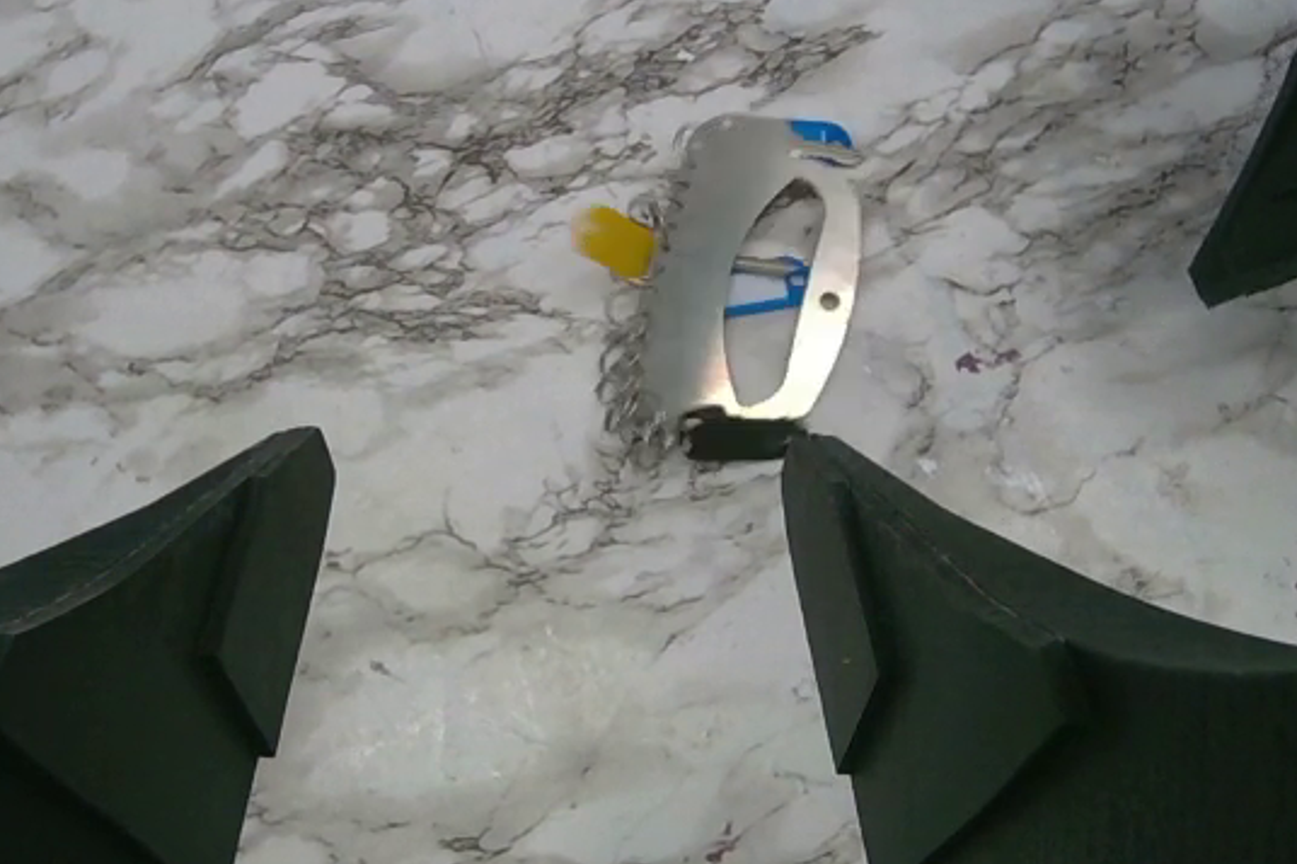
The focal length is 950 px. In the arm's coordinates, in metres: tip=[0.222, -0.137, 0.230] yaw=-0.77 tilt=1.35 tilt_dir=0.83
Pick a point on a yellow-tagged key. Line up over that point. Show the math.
Yellow-tagged key: pixel (608, 238)
Going straight down, the gripper lands at: (656, 660)
Offset right in the picture ≈ -0.015 m
Offset up in the picture ≈ 0.173 m
Picture right, in the arm's axes = (cos(yaw), sin(yaw)) = (cos(-0.77), sin(-0.77)) = (0.718, -0.696)
Picture up, in the arm's axes = (-sin(yaw), cos(yaw)) = (0.696, 0.718)
Move = offset right · picture right + offset up · picture up = -0.015 · (0.718, -0.696) + 0.173 · (0.696, 0.718) = (0.110, 0.135) m
Goal = tip + move = (0.222, -0.137) + (0.110, 0.135) = (0.332, -0.002) m
Length of the move = √(0.110² + 0.135²) = 0.174 m
Lined up before the move (within 0.02 m)? 0.174 ≥ 0.02, so no
